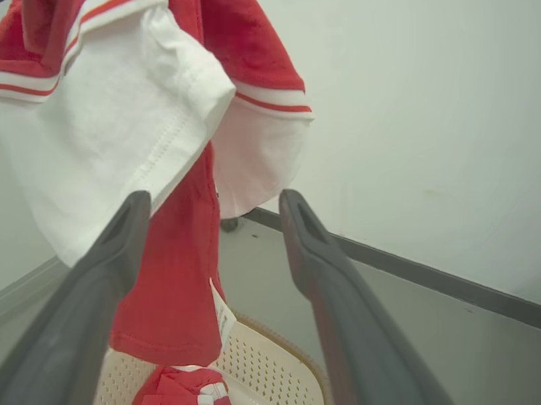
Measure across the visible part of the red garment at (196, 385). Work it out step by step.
Physical size ≈ 11.4 cm
Edge pixels: (143, 385), (225, 385)
Apparent size = 225 - 143 = 82 px
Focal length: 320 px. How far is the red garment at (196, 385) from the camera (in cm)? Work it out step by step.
Distance = focal length * physical size / apparent size = 320 * 11.4 / 82 = 44.5 cm
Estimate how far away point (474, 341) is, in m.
0.531
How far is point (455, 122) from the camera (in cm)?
46.8
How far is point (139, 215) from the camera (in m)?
0.099
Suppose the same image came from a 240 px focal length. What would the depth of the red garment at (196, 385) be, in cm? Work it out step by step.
Distance = focal length * physical size / apparent size = 240 * 11.4 / 82 = 33.4 cm
